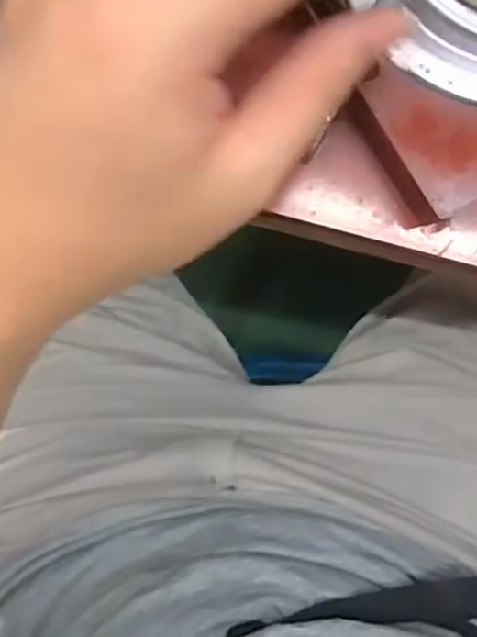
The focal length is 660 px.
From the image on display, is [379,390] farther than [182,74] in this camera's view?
Yes

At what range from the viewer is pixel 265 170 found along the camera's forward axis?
0.613ft

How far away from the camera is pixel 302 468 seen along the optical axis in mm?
455

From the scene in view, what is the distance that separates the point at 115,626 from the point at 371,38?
34.2cm

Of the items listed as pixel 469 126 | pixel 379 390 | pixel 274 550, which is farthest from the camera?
pixel 379 390

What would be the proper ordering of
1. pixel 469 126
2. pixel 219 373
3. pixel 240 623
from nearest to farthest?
pixel 469 126
pixel 240 623
pixel 219 373

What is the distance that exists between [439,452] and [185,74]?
1.262ft

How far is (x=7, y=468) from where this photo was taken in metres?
0.522

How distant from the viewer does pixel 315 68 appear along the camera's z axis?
17.8 centimetres

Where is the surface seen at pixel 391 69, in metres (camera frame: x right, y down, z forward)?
(0.055, -0.090, 0.224)

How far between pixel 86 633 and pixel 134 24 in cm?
35.1

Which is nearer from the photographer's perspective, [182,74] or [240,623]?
[182,74]

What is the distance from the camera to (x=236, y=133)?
17.7 cm

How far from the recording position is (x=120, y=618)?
15.55 inches

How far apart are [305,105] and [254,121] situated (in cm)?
1.7

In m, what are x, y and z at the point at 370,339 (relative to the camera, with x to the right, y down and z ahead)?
(0.110, 0.016, 0.539)

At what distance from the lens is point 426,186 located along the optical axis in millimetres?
228

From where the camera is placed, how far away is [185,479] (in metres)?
0.473

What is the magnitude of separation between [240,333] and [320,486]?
562mm

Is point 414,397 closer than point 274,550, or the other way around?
point 274,550

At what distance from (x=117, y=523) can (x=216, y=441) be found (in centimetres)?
7.8

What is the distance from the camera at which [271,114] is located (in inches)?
7.08

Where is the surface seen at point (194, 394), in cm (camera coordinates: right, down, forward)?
(-3.2, 5.8, 53.8)
